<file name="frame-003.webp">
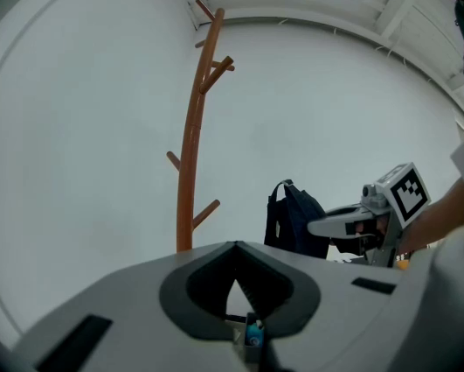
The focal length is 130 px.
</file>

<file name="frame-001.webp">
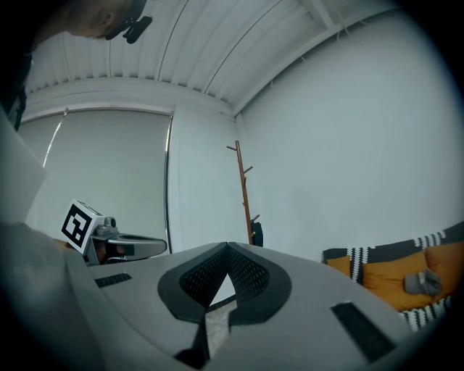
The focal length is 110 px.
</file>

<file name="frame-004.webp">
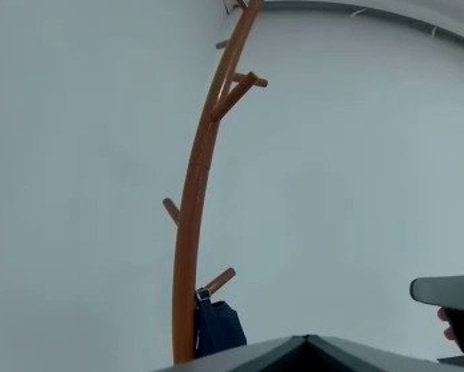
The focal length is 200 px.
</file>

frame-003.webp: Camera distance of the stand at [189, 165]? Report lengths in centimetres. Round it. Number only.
23
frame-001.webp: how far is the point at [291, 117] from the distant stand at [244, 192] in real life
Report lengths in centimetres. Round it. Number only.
99
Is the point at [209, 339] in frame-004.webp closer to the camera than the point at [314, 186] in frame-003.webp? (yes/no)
Yes.
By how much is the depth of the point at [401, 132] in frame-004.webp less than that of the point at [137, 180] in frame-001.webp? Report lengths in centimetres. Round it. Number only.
17
